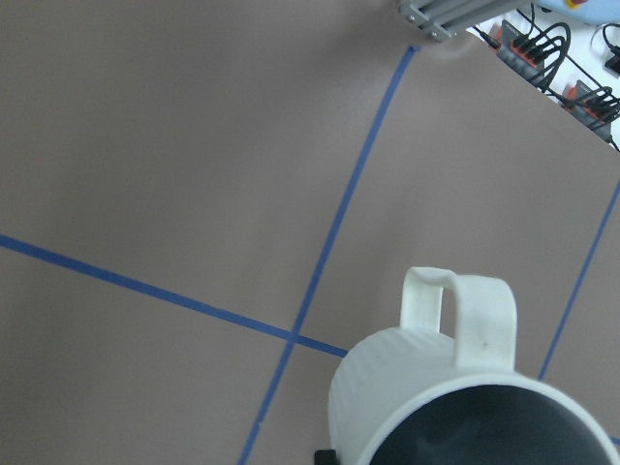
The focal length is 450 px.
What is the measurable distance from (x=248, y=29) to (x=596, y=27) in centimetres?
61.7

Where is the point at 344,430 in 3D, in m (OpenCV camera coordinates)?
(0.014, 0.079, 0.182)

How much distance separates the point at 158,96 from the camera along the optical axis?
0.422 meters

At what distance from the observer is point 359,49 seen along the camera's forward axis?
19.06 inches

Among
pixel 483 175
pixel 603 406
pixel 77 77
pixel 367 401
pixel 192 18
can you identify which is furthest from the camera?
pixel 603 406

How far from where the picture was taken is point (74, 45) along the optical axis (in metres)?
0.392

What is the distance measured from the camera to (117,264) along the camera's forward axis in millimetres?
430

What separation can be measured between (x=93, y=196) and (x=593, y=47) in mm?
779

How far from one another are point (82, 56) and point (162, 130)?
8.9 cm

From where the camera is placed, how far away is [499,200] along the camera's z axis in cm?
58.2

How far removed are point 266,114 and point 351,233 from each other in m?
0.161

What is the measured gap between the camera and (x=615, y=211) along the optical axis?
66.3cm

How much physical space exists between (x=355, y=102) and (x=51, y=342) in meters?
0.387

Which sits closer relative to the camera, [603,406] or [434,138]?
[434,138]

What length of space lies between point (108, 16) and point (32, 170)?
15.1 cm

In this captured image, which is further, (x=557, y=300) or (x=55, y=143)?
(x=557, y=300)

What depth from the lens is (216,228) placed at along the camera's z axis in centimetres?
45.8

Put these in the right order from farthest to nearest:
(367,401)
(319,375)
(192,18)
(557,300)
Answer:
(557,300), (319,375), (192,18), (367,401)

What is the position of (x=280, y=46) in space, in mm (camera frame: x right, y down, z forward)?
(-30, -190, 455)

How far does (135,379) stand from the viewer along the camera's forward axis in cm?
45.0

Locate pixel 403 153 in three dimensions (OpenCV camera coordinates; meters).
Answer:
(0.109, -0.094, 0.523)

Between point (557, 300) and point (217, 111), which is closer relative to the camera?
point (217, 111)

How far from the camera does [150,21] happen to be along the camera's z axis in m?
0.410
